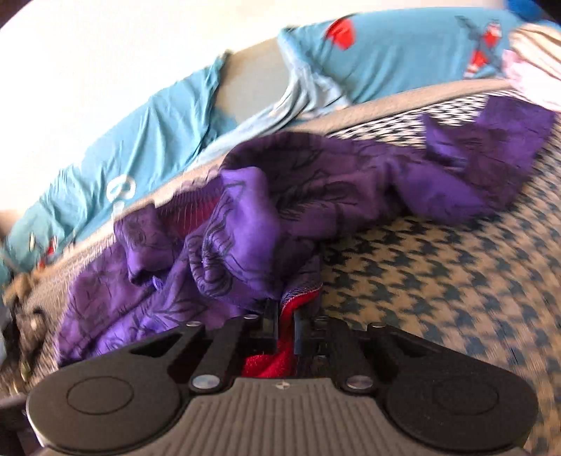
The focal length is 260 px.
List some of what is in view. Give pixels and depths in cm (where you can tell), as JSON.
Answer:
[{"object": "border strip", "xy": [403, 102], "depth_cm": 33.2}, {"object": "cover", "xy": [438, 281], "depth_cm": 16.6}, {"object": "sleeve", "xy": [491, 140], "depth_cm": 20.7}, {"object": "striped cloth", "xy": [536, 56]}, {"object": "sheet", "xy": [140, 140], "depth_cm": 38.4}]

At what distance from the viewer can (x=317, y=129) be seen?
35.5 cm

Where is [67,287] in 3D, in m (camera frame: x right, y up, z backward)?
(-0.428, -0.088, -0.387)

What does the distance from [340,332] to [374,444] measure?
50 mm

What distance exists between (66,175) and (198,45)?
384mm

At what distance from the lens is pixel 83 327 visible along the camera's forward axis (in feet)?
0.758

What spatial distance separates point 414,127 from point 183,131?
35.2 cm

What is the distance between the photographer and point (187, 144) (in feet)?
1.291

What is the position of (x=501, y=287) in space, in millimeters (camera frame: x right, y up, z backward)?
(156, -31, -136)

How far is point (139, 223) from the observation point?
0.276 meters

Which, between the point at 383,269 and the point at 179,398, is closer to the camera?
the point at 179,398

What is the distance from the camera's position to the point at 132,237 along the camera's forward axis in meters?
0.263

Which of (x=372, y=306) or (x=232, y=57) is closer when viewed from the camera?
(x=372, y=306)

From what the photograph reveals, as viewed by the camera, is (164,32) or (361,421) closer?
(361,421)

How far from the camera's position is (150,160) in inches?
15.96

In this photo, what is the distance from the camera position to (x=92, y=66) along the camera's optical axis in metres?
0.334

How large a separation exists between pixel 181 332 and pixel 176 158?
39.6 cm

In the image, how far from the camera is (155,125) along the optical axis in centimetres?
37.5
